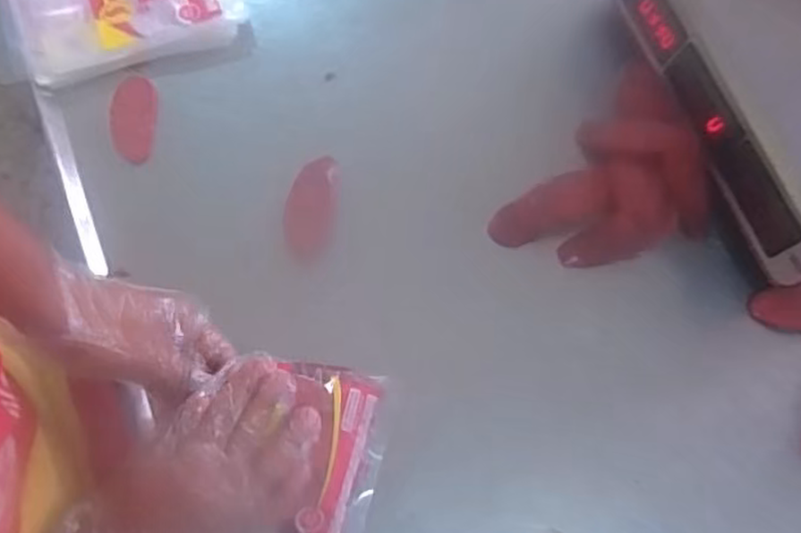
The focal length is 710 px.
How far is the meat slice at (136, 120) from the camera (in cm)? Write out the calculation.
Endpoints: (133, 75), (133, 164)
Physical size ≈ 8.3 cm
Apparent size = 164 − 75 = 89 px
Distance from the camera = focal length × physical size / apparent size = 710 × 8.3 / 89 = 66.2 cm
